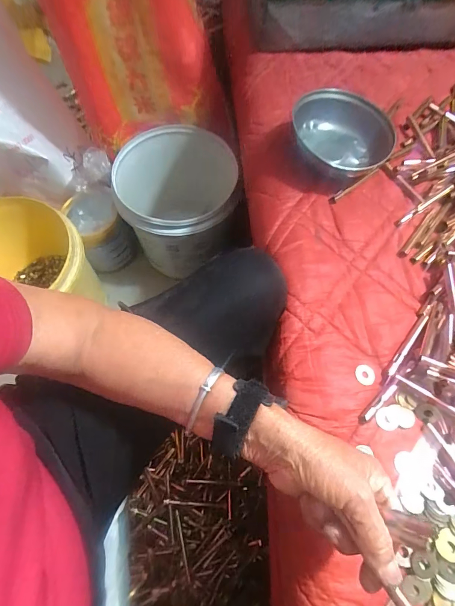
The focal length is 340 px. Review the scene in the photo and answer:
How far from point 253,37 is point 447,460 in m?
0.700

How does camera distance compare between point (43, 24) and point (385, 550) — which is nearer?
point (385, 550)

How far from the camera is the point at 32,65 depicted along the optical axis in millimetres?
941

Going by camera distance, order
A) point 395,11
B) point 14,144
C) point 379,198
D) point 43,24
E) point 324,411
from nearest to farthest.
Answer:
1. point 324,411
2. point 379,198
3. point 395,11
4. point 14,144
5. point 43,24

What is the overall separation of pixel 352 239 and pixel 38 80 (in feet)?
3.406

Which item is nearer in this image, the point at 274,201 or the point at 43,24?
the point at 274,201

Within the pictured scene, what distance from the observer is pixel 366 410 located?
1.167 ft

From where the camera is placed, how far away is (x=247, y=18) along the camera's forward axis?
53.2cm

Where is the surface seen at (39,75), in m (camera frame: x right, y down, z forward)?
(-0.528, -0.640, 0.956)

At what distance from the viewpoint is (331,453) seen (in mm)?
253

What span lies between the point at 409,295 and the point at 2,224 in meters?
0.775

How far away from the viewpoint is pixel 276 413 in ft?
0.896

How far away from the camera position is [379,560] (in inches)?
9.16

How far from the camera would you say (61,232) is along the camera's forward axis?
71.6 cm

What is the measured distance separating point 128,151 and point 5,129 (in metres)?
0.277

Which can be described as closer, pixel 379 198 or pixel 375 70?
pixel 379 198

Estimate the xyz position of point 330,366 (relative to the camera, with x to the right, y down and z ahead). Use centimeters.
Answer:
(11.1, 6.9, 36.9)

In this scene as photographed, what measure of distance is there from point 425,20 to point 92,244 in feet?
2.512

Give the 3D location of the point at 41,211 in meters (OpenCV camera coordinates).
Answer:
(-0.379, -0.186, 0.693)

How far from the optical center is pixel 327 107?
481mm

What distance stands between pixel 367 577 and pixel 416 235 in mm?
375

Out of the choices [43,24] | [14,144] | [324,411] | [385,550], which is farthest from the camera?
[43,24]

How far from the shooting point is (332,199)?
459mm
